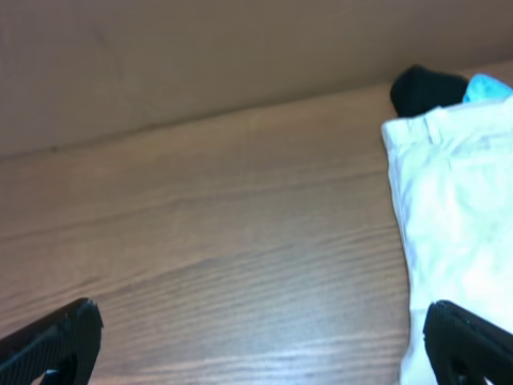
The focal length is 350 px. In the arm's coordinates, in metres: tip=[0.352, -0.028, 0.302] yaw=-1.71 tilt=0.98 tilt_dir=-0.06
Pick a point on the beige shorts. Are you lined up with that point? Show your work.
Beige shorts: at (490, 215)
Spot straight below the gripper: (298, 380)
Gap right in the picture ≈ 0.220 m
Gap up in the picture ≈ 0.158 m
Picture right, in the arm's axes = (cos(yaw), sin(yaw)) = (cos(-1.71), sin(-1.71)) = (-0.139, -0.990)
Picture up, in the arm's axes = (-sin(yaw), cos(yaw)) = (0.990, -0.139)
Move = gap right × picture right + gap up × picture up = 0.220 × (-0.139, -0.990) + 0.158 × (0.990, -0.139) = (0.126, -0.240) m
Goal = tip + move = (0.352, -0.028) + (0.126, -0.240) = (0.478, -0.268) m
Distance to move = √(0.126² + (-0.240)²) = 0.271 m
Lined up (within 0.02 m)? 0.271 ≥ 0.02, so no
